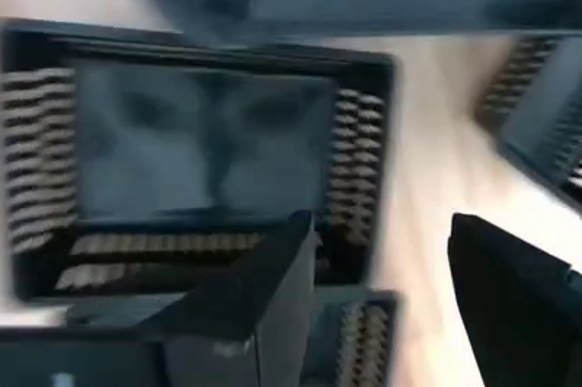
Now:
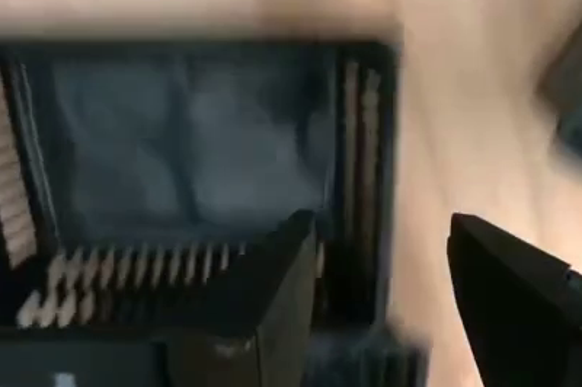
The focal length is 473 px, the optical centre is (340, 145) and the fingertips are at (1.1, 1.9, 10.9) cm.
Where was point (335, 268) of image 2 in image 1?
[328, 244]
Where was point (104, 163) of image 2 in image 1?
[141, 152]
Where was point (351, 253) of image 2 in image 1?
[342, 229]
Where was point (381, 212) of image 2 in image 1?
[374, 198]
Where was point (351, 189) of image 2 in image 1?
[344, 181]
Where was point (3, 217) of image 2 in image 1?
[56, 198]
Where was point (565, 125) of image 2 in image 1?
[494, 140]
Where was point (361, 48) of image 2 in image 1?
[366, 69]
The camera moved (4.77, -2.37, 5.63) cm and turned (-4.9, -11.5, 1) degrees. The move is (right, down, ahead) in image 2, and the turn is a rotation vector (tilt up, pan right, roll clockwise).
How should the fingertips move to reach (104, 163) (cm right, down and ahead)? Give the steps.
In image 1: (141, 152)
Lens distortion: small
Without the rotation = (141, 152) rotated by (4.9, 11.5, -1) degrees = (245, 115)
Parallax in x = 245 − 104 = 141 px
Pixels from centre = 245 − 340 = -95 px
Depth = (focal length × move right − pixels from centre × move ahead) / parallax = (473 × 4.77 − (-95) × 5.63) / 141 = (2256.21 − (-534.85)) / 141 = 2791.06 / 141 = 19.8 cm
Right of the camera = (x − centre x) × depth / focal length = (104 − 340) × 19.8 / 473 = -9.9 cm
Down from the camera = (y − centre y) × depth / focal length = (163 − 145) × 19.8 / 473 = 0.8 cm
From the fingertips = (right, down, depth) − fingertips = (-9.9, 0.8, 19.8) − (1.1, 1.9, 10.9) = (-11.0, -1.1, 8.9) cm
Between the fingers? no
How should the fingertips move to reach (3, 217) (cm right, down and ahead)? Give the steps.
In image 1: (56, 198)
Lens distortion: small
Without the rotation = (56, 198) rotated by (4.9, 11.5, -1) degrees = (174, 158)
Parallax in x = 174 − 3 = 171 px
Pixels from centre = 174 − 340 = -166 px
Depth = (focal length × move right − pixels from centre × move ahead) / parallax = (473 × 4.77 − (-166) × 5.63) / 171 = (2256.21 − (-934.58)) / 171 = 3190.79 / 171 = 18.7 cm
Right of the camera ≈ -13.5 cm
Down from the camera ≈ 2.9 cm
From the fingertips = (right, down, depth) − fingertips = (-13.5, 2.9, 18.7) − (1.1, 1.9, 10.9) = (-14.6, 1.0, 7.8) cm
Between the fingers? no
